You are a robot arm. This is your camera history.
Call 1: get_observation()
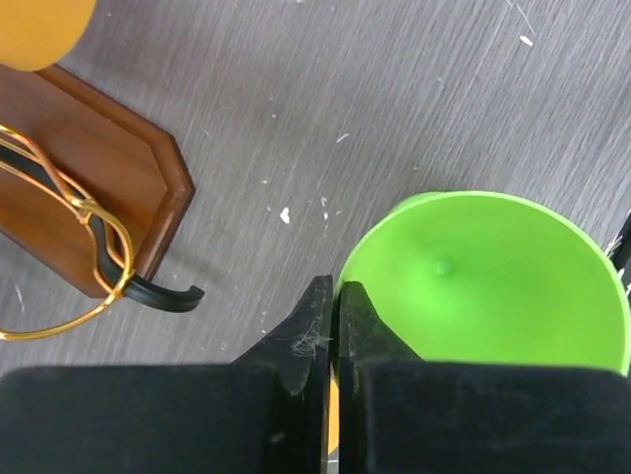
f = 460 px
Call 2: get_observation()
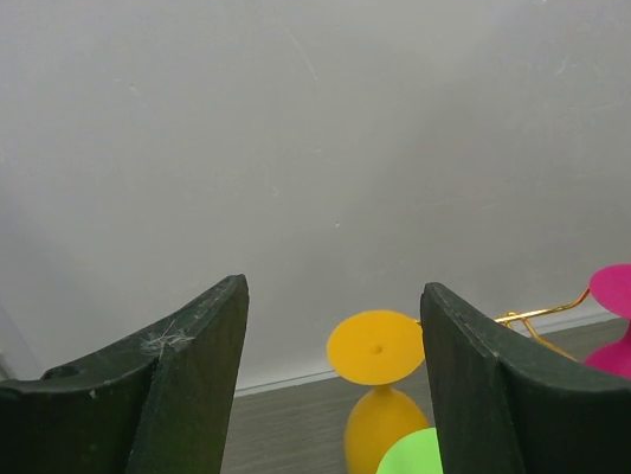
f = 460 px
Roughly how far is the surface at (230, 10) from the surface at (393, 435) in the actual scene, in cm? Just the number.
42

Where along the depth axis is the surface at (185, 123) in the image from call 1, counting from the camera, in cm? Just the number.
34

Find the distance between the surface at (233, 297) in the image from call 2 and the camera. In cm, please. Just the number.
13

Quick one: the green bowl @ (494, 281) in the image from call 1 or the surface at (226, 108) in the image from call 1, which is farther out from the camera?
surface at (226, 108) in the image from call 1

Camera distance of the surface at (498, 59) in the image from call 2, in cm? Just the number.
50

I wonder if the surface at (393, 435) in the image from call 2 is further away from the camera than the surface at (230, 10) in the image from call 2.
No

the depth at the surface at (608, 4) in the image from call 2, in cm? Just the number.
48

